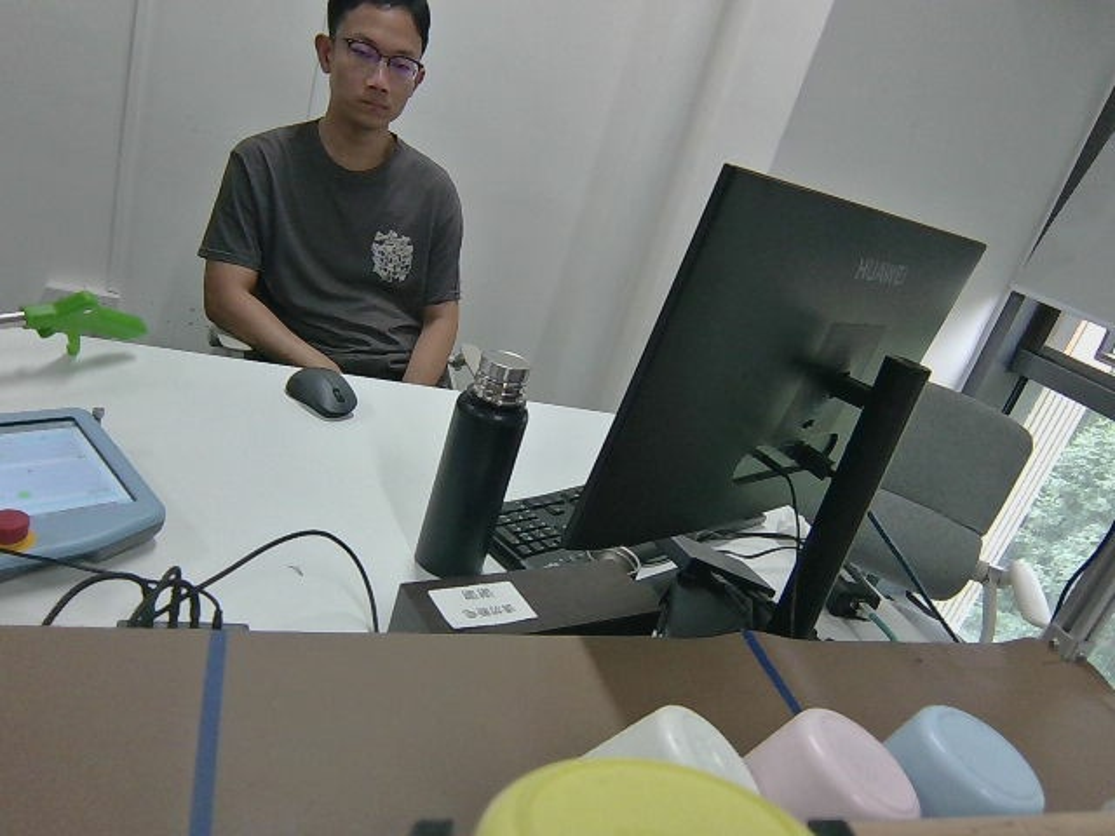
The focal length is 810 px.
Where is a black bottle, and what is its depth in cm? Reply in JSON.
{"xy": [490, 417], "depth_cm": 72.6}
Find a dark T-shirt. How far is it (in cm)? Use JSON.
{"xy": [351, 251], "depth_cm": 155.2}
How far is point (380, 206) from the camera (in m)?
1.552
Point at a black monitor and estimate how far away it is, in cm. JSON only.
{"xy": [804, 286], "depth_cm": 64.2}
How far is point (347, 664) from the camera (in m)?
0.503
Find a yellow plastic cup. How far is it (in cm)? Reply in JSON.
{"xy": [605, 796], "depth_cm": 17.1}
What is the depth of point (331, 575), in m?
0.744
